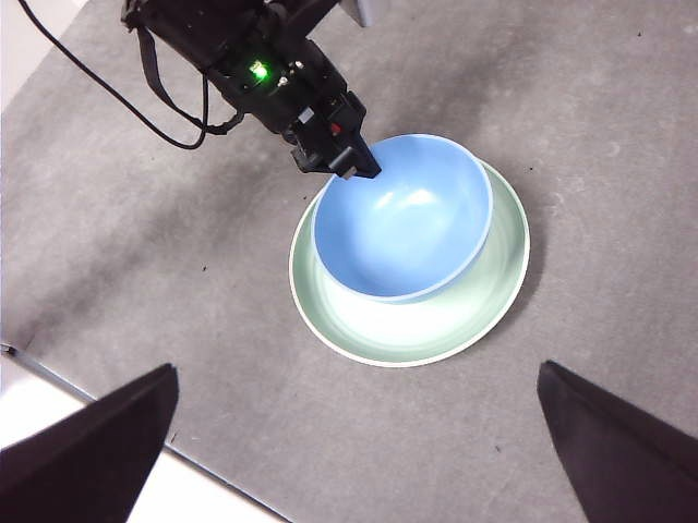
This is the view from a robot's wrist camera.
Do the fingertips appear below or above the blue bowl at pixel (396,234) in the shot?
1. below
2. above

1. below

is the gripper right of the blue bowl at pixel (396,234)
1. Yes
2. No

2. No

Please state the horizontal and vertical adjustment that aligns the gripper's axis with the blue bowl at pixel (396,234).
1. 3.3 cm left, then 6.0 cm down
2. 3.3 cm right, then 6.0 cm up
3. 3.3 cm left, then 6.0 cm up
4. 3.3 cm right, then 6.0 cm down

4. 3.3 cm right, then 6.0 cm down

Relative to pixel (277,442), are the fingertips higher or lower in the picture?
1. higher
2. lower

1. higher

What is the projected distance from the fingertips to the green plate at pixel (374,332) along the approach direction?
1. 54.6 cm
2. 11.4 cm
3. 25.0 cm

3. 25.0 cm

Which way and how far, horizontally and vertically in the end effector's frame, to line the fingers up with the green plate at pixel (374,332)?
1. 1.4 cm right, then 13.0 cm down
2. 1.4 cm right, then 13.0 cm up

1. 1.4 cm right, then 13.0 cm down

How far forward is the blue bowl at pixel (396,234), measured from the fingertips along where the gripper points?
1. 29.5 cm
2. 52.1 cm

1. 29.5 cm

